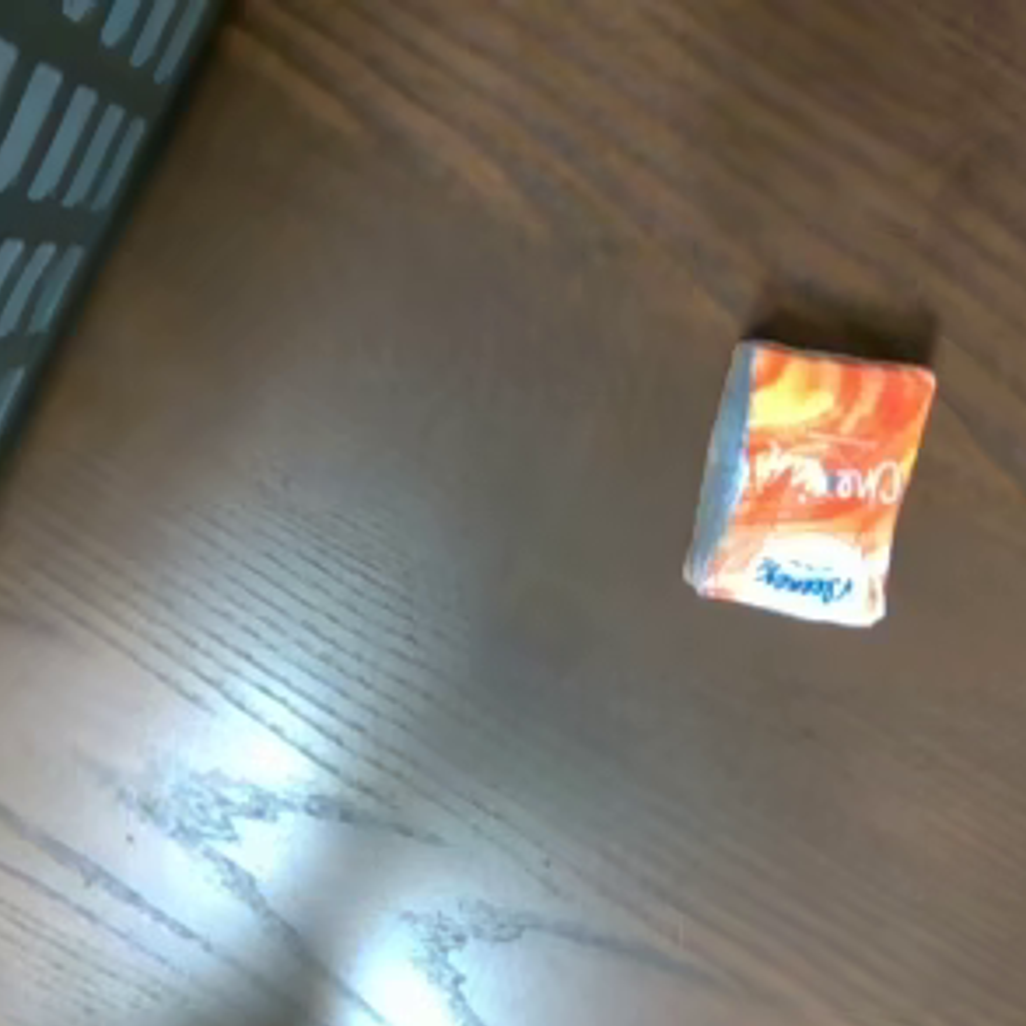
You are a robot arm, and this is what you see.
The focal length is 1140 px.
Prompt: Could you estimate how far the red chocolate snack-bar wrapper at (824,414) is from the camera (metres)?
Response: 0.316 m.

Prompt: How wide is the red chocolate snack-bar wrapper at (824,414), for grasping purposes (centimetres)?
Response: 5.6 cm.

